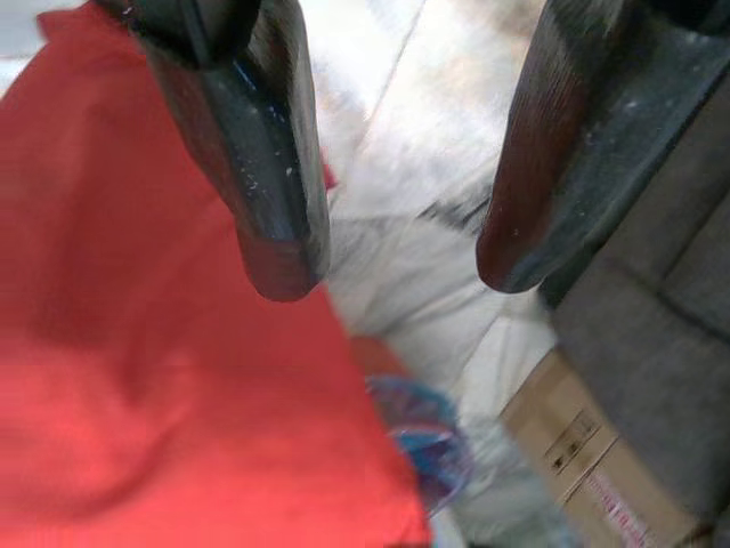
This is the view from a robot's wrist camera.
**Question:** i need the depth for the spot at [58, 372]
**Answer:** 20.3 cm.

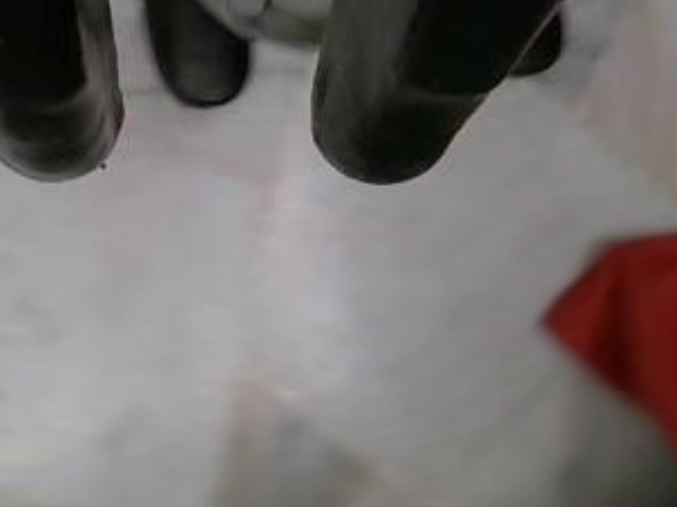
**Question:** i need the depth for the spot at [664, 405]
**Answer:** 59.4 cm.

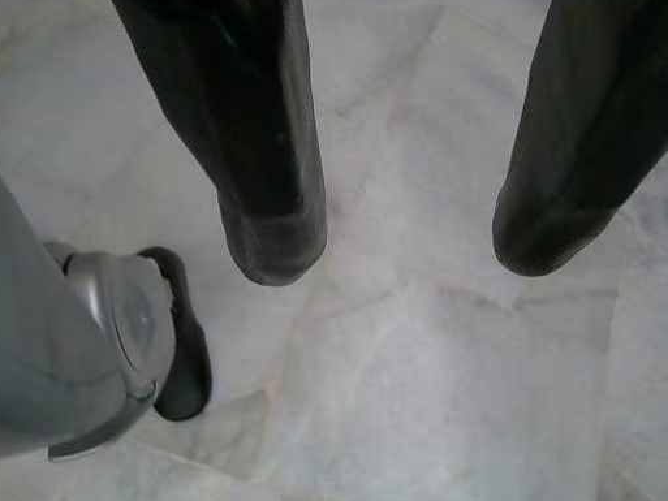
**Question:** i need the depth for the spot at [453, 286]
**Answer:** 63.0 cm.

